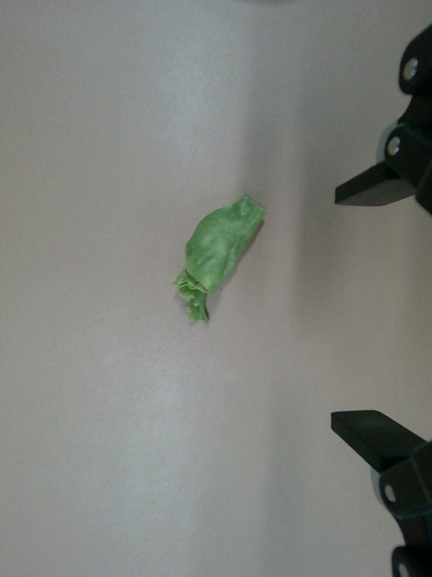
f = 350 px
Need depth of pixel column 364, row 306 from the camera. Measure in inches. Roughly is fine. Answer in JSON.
{"value_in": 15}
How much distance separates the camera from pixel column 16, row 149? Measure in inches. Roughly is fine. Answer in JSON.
{"value_in": 14}
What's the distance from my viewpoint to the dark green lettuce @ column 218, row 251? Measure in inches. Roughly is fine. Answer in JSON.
{"value_in": 14}
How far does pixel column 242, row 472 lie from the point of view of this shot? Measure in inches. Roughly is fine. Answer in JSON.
{"value_in": 14}
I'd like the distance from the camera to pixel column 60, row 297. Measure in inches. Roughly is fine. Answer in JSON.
{"value_in": 14}
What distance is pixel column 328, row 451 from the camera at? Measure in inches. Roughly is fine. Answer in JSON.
{"value_in": 14}
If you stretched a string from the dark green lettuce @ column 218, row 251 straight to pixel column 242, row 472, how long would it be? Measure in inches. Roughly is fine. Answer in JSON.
{"value_in": 9}
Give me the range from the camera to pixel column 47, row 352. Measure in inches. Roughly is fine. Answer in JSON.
{"value_in": 14}
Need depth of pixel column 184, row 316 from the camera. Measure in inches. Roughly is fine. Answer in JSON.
{"value_in": 14}
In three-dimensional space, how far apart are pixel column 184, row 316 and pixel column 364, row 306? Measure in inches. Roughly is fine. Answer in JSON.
{"value_in": 8}
